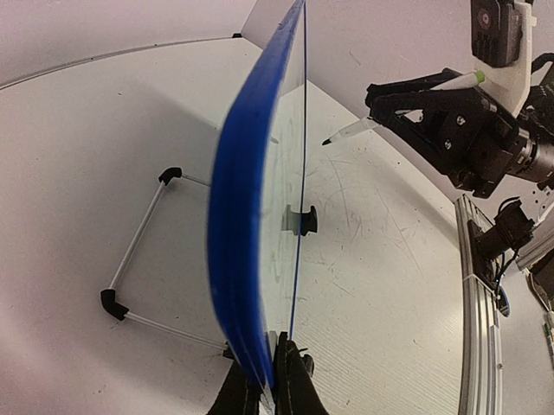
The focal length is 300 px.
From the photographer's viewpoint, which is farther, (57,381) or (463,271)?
(463,271)

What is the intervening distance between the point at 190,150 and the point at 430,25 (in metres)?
0.598

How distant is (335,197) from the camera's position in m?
0.408

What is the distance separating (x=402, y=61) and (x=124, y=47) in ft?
1.968

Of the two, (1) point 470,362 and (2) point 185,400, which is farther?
(1) point 470,362

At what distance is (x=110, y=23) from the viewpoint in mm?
376

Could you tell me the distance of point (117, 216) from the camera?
23.5cm

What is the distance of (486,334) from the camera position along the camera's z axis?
1.181 ft

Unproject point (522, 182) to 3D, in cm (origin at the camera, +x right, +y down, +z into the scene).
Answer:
(65.0, -5.0, 56.3)

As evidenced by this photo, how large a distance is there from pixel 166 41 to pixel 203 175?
39.9cm

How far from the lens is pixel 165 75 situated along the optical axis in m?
0.413

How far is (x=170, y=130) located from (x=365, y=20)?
1.797ft

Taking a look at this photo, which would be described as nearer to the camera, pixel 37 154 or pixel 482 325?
pixel 37 154

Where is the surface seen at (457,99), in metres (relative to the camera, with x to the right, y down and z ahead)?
(0.125, -0.068, 0.161)

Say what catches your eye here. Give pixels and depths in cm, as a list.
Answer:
- pen (353, 129): 20.4 cm

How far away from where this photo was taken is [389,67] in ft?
2.013

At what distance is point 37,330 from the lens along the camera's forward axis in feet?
0.479

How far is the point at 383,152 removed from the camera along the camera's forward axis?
0.612 m
